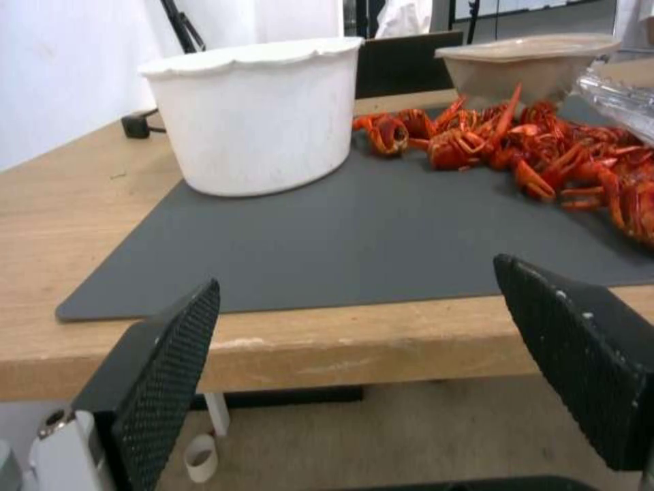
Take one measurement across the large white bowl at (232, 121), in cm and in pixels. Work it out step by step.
Actual span ≈ 17.8 cm
Edge pixels: (166, 129), (353, 109)
Apparent span = √((353 - 166)² + (129 - 109)²) = 188 px
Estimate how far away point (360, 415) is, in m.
1.05
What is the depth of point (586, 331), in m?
0.08
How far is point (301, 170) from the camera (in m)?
0.31
